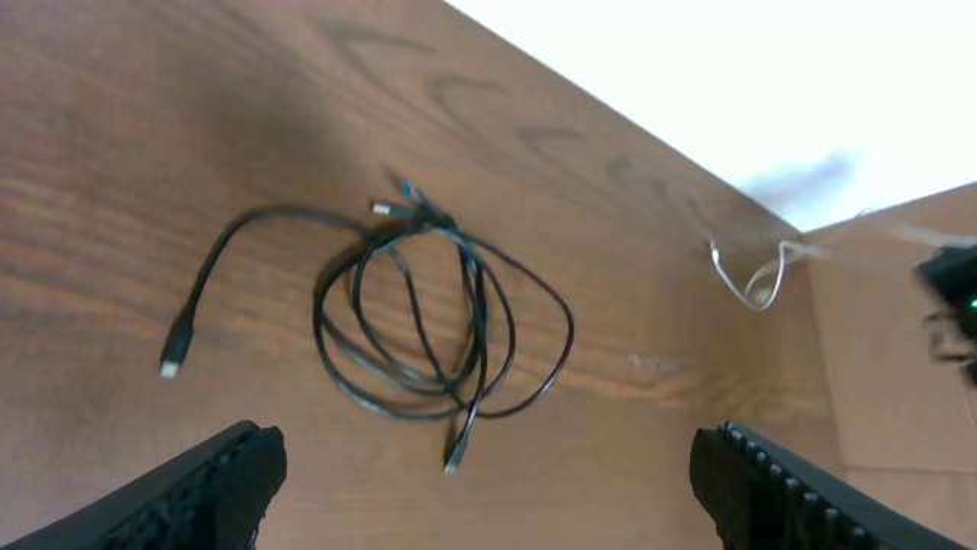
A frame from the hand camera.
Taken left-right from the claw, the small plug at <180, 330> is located 17.0 cm to the left.
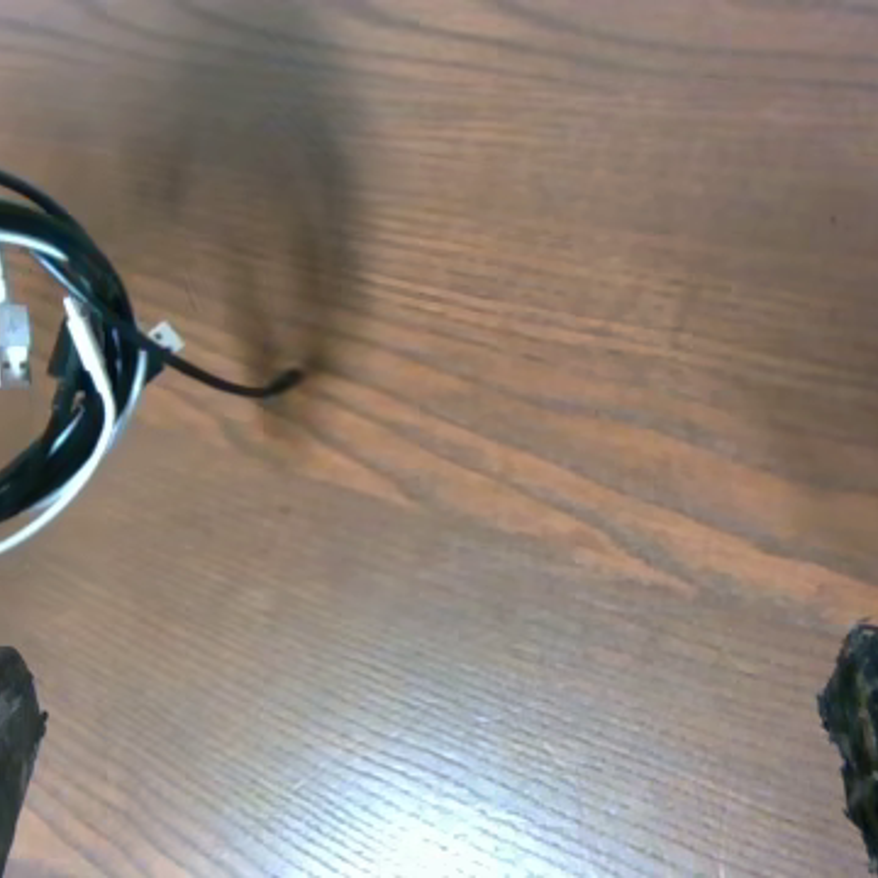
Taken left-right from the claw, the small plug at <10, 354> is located 12.0 cm to the left.
